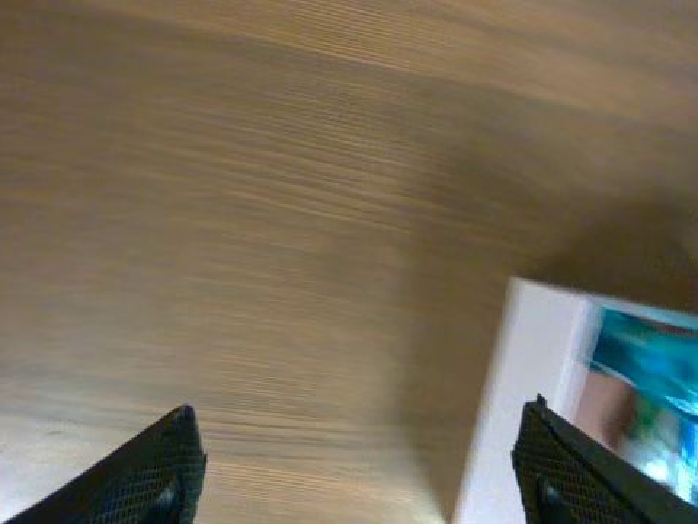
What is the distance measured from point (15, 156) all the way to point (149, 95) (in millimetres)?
94

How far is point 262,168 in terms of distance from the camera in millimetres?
313

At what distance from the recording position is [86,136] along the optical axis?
307 mm

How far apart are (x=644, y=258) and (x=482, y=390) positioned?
0.150 metres

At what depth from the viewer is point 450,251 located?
0.322 meters

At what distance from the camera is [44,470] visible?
0.320 m

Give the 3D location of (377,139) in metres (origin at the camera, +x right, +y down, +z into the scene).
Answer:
(0.019, -0.082, 0.316)

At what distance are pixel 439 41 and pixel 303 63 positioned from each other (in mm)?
93

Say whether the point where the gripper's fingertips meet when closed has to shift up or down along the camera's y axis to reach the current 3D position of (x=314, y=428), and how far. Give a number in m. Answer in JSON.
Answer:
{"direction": "down", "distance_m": 0.081}

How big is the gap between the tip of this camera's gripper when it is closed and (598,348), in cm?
21.6

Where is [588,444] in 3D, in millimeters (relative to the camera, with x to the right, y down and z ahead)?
(38, 29, 73)

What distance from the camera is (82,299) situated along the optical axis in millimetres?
314

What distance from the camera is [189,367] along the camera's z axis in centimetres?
32.0

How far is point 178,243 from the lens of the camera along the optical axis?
1.030 feet

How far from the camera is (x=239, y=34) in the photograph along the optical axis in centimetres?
30.7

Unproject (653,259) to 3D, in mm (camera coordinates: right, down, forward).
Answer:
(218, -2, 329)

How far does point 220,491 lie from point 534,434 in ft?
0.977

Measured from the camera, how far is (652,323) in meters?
0.245

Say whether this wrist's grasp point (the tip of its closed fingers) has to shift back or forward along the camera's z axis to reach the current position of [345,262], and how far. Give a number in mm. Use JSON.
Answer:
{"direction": "forward", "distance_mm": 225}

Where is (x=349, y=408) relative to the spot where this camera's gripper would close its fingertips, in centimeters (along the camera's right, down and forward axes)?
(-0.1, 6.7, 23.1)

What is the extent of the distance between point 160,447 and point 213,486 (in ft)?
0.935

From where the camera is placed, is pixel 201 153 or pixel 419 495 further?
pixel 419 495

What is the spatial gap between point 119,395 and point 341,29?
0.930 ft
